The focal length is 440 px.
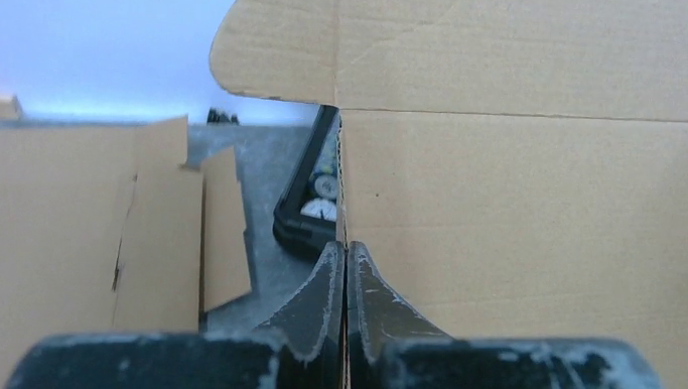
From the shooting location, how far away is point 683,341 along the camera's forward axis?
0.258m

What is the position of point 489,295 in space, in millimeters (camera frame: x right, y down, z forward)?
(73, 51, 218)

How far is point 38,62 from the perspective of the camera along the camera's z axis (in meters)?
0.472

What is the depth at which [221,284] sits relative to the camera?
36.2 centimetres

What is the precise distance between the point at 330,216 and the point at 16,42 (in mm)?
373

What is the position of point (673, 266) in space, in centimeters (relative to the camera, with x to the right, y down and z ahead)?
(19.2, 4.2, 24.6)

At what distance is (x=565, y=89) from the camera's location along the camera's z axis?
21.1 cm

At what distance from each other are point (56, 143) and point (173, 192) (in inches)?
5.16

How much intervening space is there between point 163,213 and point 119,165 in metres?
0.082

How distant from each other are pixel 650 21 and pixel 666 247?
0.124 meters

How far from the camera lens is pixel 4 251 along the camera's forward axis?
13.98 inches

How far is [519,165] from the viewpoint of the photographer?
0.692 ft

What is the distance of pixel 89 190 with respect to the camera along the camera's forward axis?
40.0 centimetres

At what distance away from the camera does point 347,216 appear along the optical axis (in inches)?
7.51

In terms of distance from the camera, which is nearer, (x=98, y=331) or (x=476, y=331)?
(x=476, y=331)

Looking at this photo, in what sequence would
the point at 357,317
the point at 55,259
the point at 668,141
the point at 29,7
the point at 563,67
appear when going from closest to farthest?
the point at 357,317
the point at 563,67
the point at 668,141
the point at 55,259
the point at 29,7

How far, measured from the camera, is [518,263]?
219 mm

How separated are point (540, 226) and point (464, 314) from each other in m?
0.060

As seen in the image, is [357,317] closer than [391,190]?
Yes

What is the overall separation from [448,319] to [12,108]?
537 millimetres

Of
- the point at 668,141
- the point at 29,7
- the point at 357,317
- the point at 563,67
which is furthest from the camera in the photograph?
the point at 29,7

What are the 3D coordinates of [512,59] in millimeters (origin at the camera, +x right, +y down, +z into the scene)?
(79, -63, 201)

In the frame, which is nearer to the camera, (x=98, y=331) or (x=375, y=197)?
(x=375, y=197)
